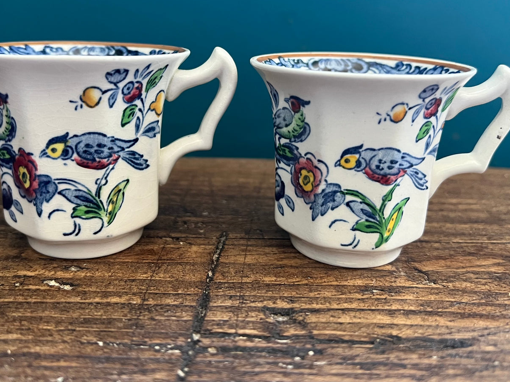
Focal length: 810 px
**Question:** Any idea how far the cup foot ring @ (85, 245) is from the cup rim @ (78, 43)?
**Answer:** 7.5 cm

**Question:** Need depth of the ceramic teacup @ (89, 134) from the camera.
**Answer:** 24.2 cm

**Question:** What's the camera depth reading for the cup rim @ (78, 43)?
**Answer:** 28.6 cm

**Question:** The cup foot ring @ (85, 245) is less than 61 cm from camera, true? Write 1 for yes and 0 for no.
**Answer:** 1

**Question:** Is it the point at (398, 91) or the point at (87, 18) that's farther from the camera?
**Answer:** The point at (87, 18)

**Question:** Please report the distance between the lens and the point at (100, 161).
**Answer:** 24.5 cm

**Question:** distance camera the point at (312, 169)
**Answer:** 24.5 cm

